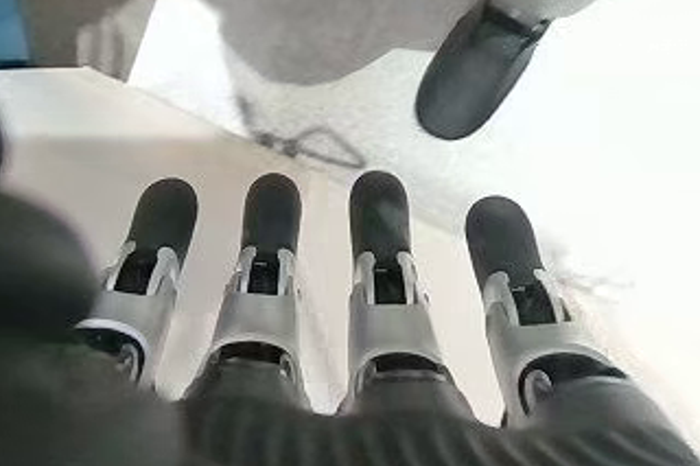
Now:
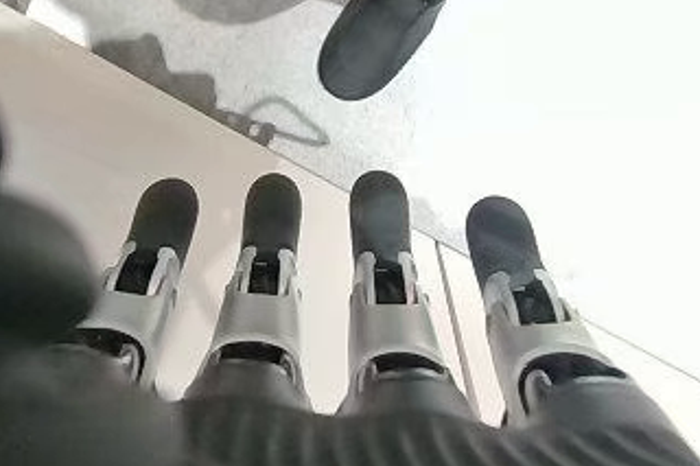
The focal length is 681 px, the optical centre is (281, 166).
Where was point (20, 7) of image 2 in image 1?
[122, 77]
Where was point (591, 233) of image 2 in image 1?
out of view
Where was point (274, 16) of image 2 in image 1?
[369, 63]
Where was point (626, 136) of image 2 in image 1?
out of view
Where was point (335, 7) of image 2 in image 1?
[431, 50]
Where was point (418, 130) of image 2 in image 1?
[525, 165]
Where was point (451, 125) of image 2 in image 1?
[559, 159]
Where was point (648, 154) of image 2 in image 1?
out of view
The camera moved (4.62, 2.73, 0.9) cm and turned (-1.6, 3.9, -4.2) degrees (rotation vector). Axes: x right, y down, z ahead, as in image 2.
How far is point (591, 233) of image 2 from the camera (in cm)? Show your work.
In image 1: out of view, so can't triangulate
Estimated depth ≈ 55.7 cm
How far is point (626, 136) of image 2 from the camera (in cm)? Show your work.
In image 1: out of view, so can't triangulate
Estimated depth ≈ 53.7 cm
